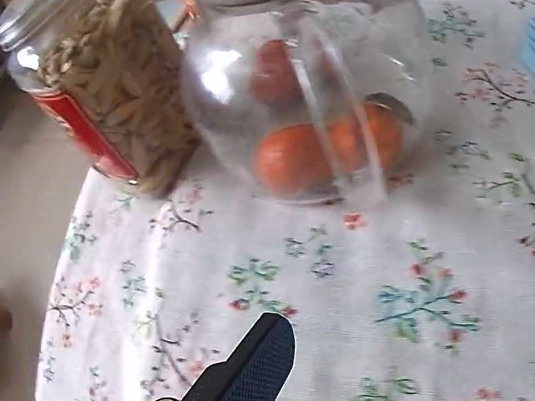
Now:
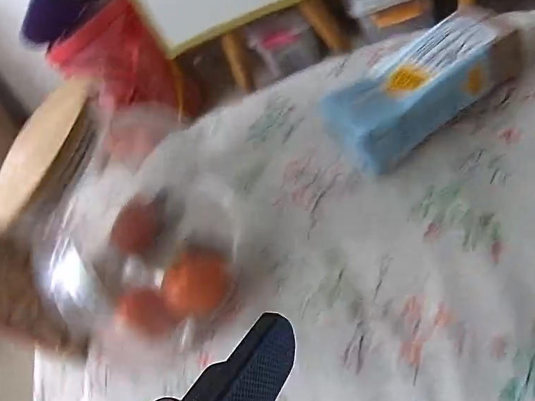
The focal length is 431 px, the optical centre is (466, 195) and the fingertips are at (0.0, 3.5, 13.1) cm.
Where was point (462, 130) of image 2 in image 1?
out of view
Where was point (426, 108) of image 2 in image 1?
out of view
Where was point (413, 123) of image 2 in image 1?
out of view
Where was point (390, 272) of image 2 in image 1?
out of view
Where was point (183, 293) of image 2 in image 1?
[361, 143]
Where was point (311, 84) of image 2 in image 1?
[487, 8]
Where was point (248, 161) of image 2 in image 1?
[424, 51]
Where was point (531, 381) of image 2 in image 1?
out of view
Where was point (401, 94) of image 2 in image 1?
out of view
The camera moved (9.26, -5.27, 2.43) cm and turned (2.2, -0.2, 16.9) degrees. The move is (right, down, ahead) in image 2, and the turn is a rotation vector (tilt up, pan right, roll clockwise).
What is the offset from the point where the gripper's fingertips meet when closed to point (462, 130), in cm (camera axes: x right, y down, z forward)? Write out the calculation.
Match in image 1: out of view, so can't triangulate
Depth ≈ 25.4 cm
Right of the camera = (x - centre x) * depth / focal length = (462 - 466) * 25.4 / 431 = -0.2 cm
Down from the camera = (y - centre y) * depth / focal length = (130 - 195) * 25.4 / 431 = -3.8 cm
From the fingertips = (right, down, depth) - fingertips = (-0.2, -3.8, 25.4) - (0.0, 3.5, 13.1) = (-0.2, -7.3, 12.3) cm
Between the fingers? no
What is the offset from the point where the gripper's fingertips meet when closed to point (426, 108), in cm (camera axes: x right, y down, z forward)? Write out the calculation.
Match in image 1: out of view, so can't triangulate
Depth ≈ 22.4 cm
Right of the camera = (x - centre x) * depth / focal length = (426 - 466) * 22.4 / 431 = -2.1 cm
Down from the camera = (y - centre y) * depth / focal length = (108 - 195) * 22.4 / 431 = -4.5 cm
From the fingertips = (right, down, depth) - fingertips = (-2.1, -4.5, 22.4) - (0.0, 3.5, 13.1) = (-2.1, -8.0, 9.3) cm
Between the fingers? no
